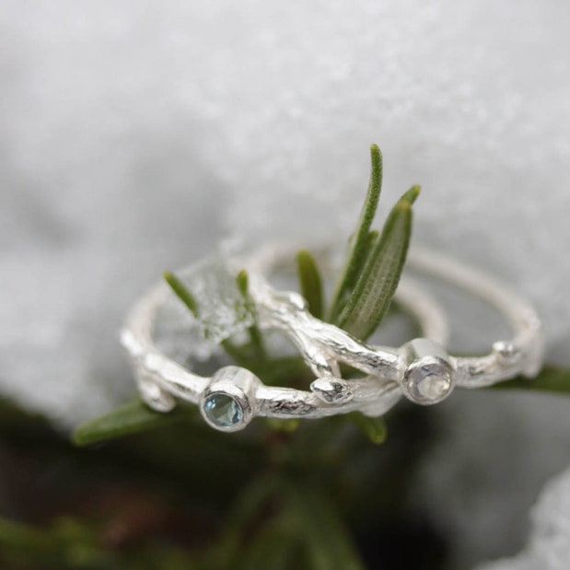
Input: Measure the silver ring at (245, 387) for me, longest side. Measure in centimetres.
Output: 2.0
